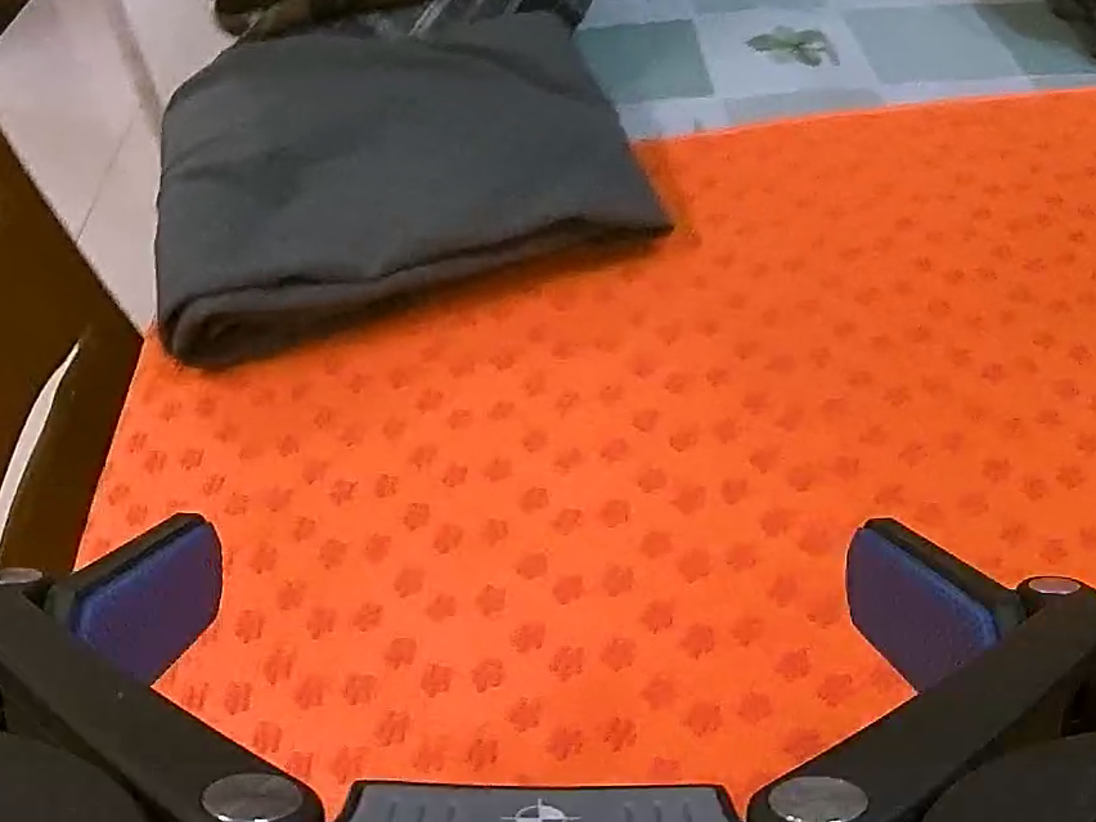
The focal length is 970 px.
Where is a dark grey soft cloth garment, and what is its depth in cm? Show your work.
Position in the image: (333, 180)
Edge pixels: (157, 230), (601, 94)
Span in the image = sqrt((601 - 157)**2 + (230 - 94)**2) = 464 px
Physical span ~ 22.4 cm
Depth = focal length * physical span / span in the image = 970 * 22.4 / 464 = 46.8 cm
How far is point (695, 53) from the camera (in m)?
0.577
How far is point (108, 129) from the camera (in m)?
2.146
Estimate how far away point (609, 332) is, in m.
0.411
